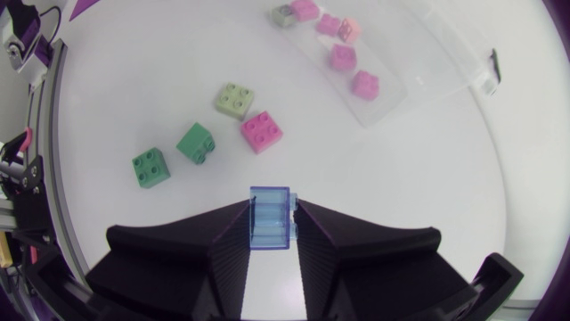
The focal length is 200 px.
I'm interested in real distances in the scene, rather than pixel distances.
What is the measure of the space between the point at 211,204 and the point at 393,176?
0.224 meters

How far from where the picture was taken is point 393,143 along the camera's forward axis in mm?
249

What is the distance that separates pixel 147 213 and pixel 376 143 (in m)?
0.287

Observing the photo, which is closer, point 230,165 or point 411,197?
point 230,165

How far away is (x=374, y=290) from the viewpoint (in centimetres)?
3.2

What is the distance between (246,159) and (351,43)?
0.256 meters

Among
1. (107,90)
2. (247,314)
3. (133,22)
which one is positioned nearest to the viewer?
(247,314)

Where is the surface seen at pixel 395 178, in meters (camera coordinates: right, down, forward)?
(0.158, 0.038, 0.235)

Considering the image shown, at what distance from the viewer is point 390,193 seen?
22.8 cm

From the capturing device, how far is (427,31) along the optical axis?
0.399m

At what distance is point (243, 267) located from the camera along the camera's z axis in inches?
3.10

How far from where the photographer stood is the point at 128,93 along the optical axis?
208mm

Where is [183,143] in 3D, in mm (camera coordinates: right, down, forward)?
(-86, -7, 173)

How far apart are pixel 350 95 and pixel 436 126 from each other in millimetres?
192

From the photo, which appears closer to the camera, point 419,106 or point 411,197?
point 411,197

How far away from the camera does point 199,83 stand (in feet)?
0.743

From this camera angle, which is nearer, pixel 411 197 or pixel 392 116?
pixel 411 197

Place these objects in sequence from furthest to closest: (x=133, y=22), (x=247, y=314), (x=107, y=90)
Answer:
1. (x=133, y=22)
2. (x=107, y=90)
3. (x=247, y=314)

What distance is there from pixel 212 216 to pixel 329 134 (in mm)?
192

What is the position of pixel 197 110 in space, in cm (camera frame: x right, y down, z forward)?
(-9.1, -4.6, 21.7)

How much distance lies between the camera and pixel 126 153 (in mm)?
189

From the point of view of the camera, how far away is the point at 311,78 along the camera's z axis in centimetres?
25.3

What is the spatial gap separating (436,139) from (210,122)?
1.164ft
